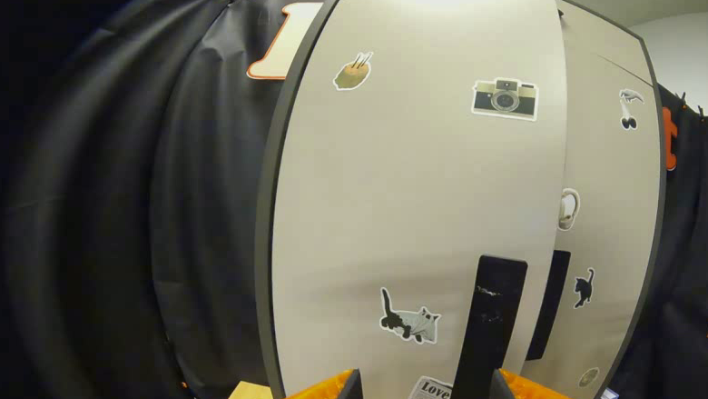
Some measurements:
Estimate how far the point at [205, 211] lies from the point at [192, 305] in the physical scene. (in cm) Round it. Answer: about 27 centimetres
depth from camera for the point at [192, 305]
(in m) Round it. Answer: about 0.62 metres
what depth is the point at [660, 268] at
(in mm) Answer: about 467 millimetres
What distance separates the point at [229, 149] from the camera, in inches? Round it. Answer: about 26 inches
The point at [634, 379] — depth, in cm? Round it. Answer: about 37 centimetres
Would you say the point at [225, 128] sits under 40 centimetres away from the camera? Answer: nope
